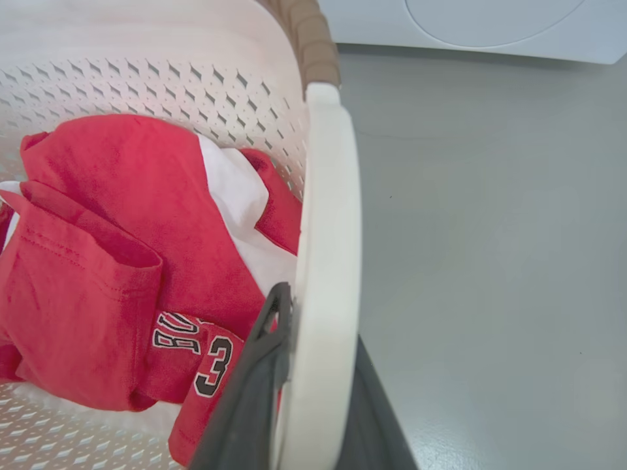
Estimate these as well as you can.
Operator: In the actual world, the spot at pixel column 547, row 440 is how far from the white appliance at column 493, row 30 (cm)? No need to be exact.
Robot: 24 centimetres
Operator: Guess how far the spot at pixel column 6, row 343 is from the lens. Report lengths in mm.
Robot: 166 millimetres
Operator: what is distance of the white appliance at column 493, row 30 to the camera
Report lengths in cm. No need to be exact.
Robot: 18 centimetres
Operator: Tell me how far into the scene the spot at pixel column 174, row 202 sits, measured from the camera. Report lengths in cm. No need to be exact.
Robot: 16 centimetres
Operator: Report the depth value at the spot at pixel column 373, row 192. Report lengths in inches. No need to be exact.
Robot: 9 inches
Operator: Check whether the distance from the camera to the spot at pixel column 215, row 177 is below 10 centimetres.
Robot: no
